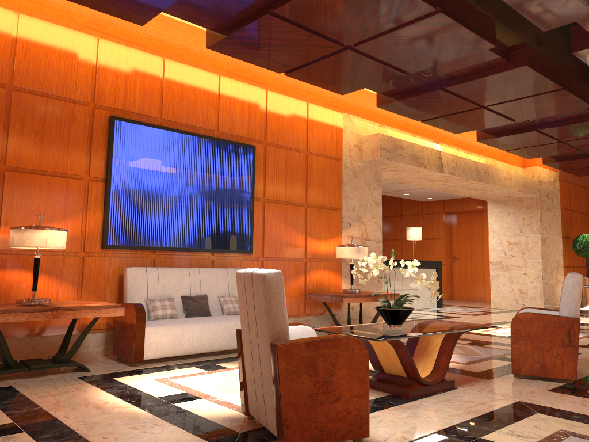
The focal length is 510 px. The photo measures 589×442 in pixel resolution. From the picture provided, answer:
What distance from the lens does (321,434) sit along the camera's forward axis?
2.72 m

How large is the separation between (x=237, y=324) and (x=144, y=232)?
146cm

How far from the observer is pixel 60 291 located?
16.8 feet

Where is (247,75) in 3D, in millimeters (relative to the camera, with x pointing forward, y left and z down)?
(7025, 646, -1721)

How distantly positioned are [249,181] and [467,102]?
10.6 feet

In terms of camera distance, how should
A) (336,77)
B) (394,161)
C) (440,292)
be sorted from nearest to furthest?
(336,77) → (394,161) → (440,292)

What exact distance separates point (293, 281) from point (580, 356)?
364cm

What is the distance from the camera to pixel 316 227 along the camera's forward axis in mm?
7635

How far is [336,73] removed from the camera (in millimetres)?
6124

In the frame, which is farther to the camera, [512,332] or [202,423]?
[512,332]

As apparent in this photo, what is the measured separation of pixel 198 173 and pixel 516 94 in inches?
169

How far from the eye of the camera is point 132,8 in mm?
4648

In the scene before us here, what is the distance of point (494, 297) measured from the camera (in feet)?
42.5

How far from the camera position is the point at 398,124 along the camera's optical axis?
367 inches

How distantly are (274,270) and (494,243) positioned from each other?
11532 millimetres

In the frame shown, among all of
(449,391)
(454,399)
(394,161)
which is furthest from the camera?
(394,161)

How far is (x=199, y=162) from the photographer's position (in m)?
6.30

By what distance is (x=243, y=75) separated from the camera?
6.98 meters

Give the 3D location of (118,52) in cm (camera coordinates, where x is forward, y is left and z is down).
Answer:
(576, 199, -168)

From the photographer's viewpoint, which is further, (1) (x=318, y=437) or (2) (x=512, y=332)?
(2) (x=512, y=332)

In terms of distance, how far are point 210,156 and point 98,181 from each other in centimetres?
143

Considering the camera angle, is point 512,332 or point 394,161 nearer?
point 512,332

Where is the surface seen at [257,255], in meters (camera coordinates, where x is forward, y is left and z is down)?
(6.85, 0.50, 0.74)
